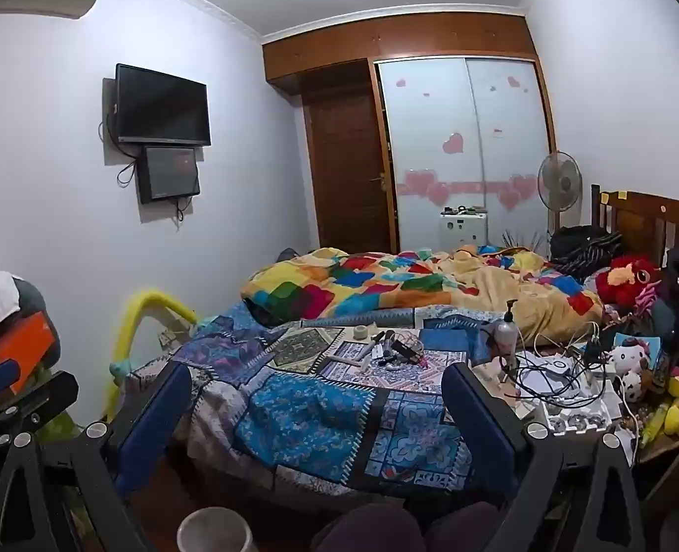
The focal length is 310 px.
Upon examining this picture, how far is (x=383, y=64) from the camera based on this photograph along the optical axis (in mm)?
2157

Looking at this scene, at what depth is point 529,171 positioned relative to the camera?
6.939ft

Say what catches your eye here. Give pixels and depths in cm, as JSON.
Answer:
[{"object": "pump bottle", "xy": [506, 332], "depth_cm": 72.4}]

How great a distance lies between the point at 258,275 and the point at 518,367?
106.9 cm

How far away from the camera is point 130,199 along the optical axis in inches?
47.04

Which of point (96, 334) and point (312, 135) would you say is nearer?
point (96, 334)

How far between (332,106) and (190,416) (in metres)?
3.237

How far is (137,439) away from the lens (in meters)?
0.082

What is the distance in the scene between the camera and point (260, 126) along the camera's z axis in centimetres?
238.4

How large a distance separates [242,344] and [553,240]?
65.10 inches

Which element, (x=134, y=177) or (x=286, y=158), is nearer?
(x=134, y=177)

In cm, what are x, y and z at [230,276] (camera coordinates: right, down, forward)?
(-75.0, 0.2, 202.0)

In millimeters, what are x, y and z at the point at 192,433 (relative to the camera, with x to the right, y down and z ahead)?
(-318, 348, 550)

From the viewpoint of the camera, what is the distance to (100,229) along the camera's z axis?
1034 mm

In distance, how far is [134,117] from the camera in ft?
3.493

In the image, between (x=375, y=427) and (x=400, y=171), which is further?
(x=400, y=171)

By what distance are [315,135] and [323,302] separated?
2.597 metres

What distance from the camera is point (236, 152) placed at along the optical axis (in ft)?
6.785
